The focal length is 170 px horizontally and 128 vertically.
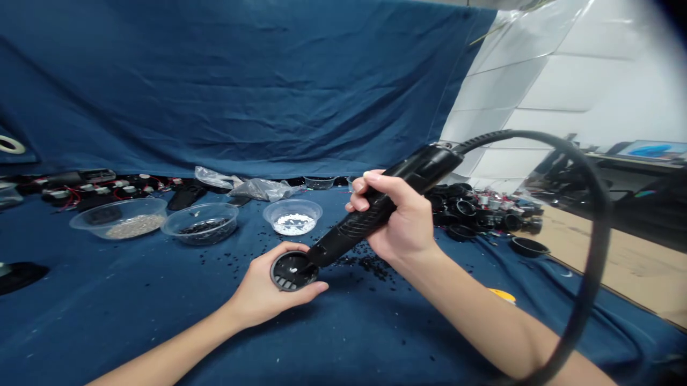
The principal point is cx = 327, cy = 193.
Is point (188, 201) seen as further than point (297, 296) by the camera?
Yes

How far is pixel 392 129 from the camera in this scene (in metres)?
0.601

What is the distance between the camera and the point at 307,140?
590 mm

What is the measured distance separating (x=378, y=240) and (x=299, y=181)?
0.560 metres

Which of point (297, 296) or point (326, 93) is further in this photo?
point (326, 93)

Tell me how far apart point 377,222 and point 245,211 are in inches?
17.19

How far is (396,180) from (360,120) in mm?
532

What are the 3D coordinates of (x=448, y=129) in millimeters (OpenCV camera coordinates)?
(420, -298, 598)

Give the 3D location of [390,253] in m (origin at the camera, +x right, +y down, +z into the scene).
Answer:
(0.058, 0.074, 0.159)

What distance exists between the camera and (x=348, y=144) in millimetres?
633

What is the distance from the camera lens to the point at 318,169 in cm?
67.2

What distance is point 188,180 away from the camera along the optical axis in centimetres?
60.7

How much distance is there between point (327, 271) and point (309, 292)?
139 mm

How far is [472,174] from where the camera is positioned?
56.0 cm

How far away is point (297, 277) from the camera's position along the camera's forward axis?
21.8 centimetres

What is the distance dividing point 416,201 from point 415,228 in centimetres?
2.8

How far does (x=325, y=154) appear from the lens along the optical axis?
2.120ft

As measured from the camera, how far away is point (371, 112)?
1.809 ft

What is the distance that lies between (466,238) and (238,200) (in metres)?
0.654

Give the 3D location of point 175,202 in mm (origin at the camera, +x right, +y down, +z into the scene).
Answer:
(-436, 35, 491)
